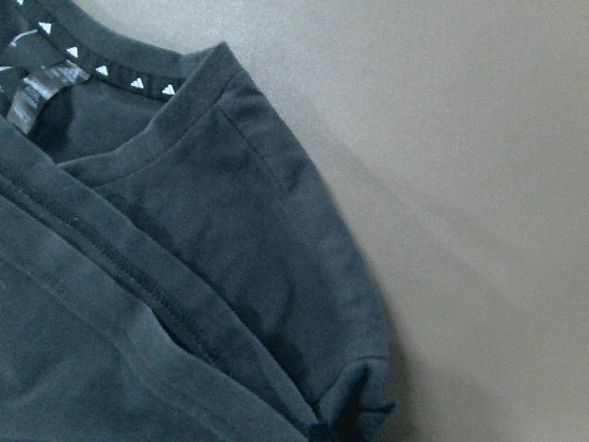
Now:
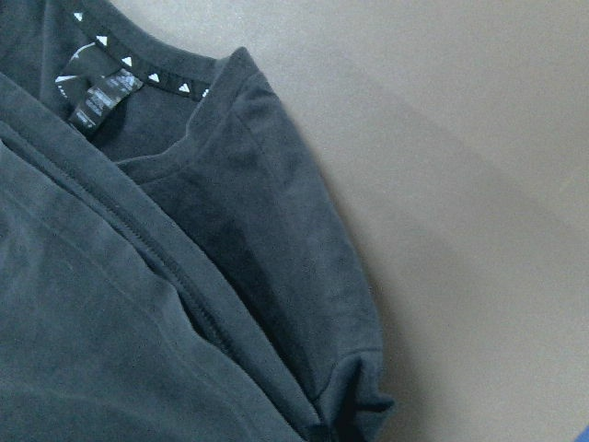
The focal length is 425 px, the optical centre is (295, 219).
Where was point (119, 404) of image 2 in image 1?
out of view
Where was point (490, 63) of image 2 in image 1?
[516, 56]
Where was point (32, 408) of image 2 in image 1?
out of view
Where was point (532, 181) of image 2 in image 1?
[571, 198]
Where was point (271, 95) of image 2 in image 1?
[255, 94]
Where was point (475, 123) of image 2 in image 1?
[498, 128]
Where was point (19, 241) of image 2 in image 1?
out of view
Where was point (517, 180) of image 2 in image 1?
[552, 196]
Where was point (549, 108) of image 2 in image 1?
out of view
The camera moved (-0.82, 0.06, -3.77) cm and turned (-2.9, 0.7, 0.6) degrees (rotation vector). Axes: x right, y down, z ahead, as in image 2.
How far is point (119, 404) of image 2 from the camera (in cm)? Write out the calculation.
Same point in image 1: out of view, so can't triangulate
Estimated depth ≈ 19.1 cm
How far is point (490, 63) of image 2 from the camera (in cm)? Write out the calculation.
Same point in image 1: (516, 56)
Lens distortion: small
Corrected for the turn = (516, 56) rotated by (2.9, -0.7, -0.6) degrees = (512, 30)
Shift in y = 30 - 63 = -33 px
Pixels from centre = 30 - 219 = -189 px
Depth = (focal length × move down - pixels from centre × move ahead) / shift = (425 × 0.06 - (-189) × (-3.77)) / (-33) = (25.5 - 712.53) / (-33) = -687.03 / (-33) = 20.8 cm
